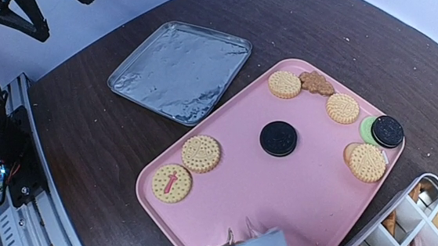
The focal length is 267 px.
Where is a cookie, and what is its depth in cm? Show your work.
Pixel: (201, 154)
Edges: (181, 154), (220, 154)
Size in the image = 220 - 181 = 39 px
Real size: about 4.7 cm
Distance = focal length * real size / size in the image = 267 * 4.7 / 39 = 32.2 cm
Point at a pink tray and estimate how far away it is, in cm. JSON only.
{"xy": [316, 190], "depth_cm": 29.1}
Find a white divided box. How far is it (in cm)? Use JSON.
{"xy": [365, 231], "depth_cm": 22.7}
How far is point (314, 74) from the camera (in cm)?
38.1
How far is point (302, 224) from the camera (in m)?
0.269
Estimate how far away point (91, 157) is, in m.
0.327
